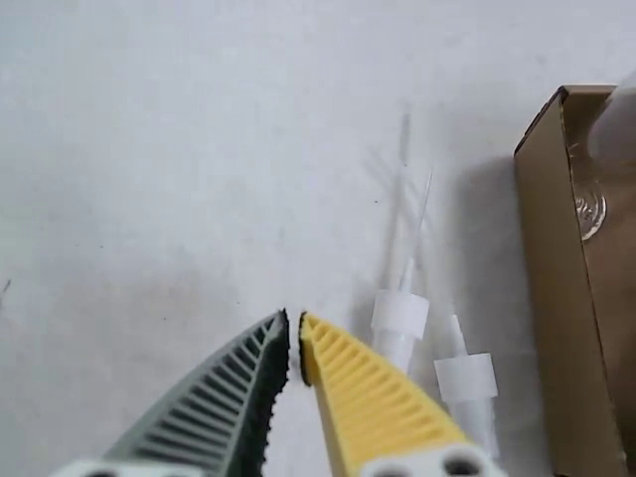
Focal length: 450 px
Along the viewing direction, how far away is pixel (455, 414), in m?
0.178 metres
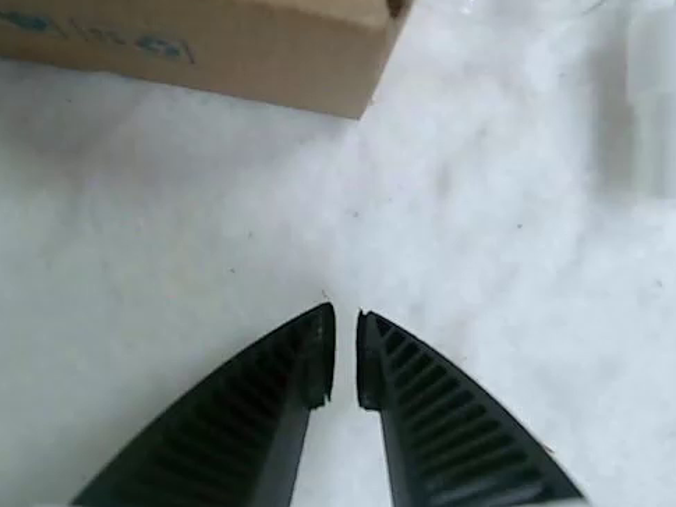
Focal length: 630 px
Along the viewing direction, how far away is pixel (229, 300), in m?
0.143 metres
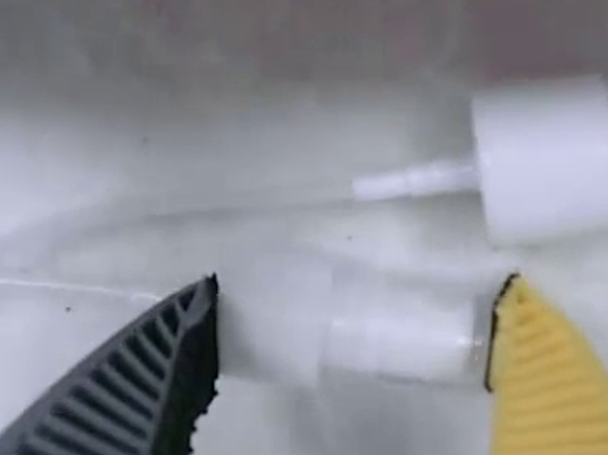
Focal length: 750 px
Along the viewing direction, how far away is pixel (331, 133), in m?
0.116 metres
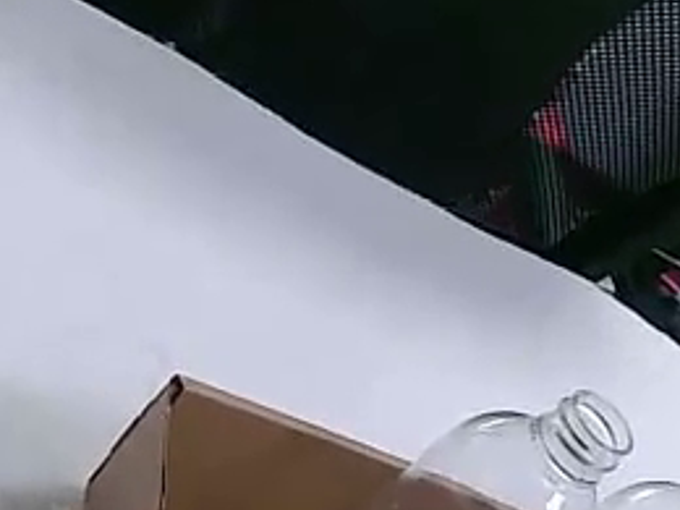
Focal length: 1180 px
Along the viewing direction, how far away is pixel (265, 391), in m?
0.377 metres
